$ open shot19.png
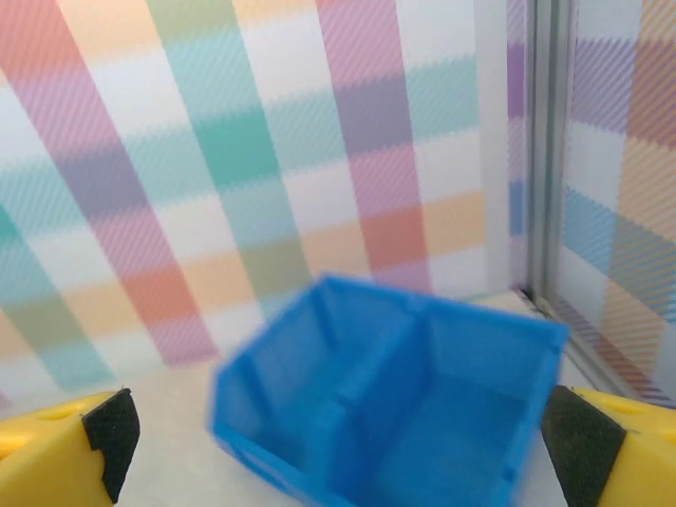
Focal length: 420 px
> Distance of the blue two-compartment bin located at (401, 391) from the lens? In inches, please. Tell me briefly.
Roughly 17.8 in from the viewpoint.
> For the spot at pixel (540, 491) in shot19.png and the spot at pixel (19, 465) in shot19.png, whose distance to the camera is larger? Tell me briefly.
The spot at pixel (540, 491) in shot19.png lies farther out.
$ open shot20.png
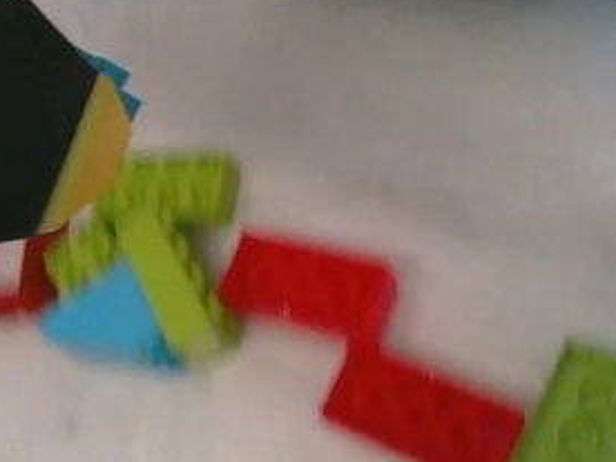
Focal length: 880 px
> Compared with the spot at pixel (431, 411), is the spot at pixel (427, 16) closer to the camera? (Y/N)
N.
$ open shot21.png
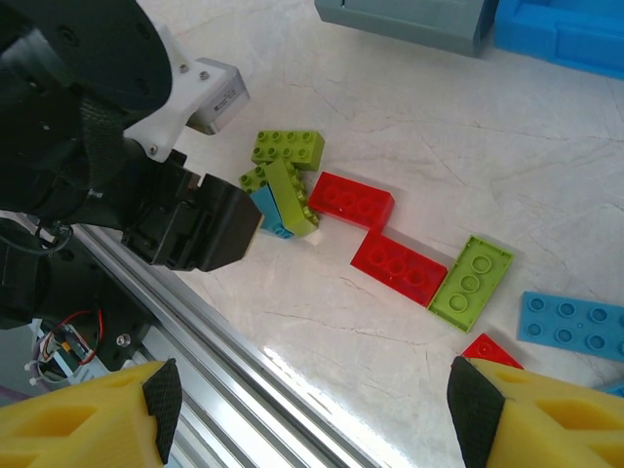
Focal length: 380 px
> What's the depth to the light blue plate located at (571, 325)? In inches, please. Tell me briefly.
I'd estimate 9.1 in.
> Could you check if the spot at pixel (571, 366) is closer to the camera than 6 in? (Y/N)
N.
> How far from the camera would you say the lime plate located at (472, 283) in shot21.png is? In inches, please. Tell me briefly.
Approximately 10.6 in.
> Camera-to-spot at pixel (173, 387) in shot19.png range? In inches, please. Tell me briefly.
Its depth is about 23.9 in.
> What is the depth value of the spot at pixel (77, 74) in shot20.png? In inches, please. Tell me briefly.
Somewhere near 6.7 in.
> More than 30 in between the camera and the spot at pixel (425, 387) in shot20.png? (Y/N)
N.
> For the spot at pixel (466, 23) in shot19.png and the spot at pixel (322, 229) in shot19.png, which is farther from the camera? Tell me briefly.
The spot at pixel (322, 229) in shot19.png is farther.
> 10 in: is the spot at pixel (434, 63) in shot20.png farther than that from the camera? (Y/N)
Y.
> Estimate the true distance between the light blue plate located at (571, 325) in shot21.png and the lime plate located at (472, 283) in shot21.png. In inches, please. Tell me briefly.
Somewhere around 2.5 in.
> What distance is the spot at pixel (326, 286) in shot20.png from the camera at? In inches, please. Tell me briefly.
13.4 in or so.
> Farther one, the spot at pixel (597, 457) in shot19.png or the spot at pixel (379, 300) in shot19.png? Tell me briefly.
The spot at pixel (379, 300) in shot19.png is more distant.
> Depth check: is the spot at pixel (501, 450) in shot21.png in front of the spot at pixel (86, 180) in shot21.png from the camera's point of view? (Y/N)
Y.
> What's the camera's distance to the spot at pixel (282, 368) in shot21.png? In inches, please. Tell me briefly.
Approximately 12.6 in.
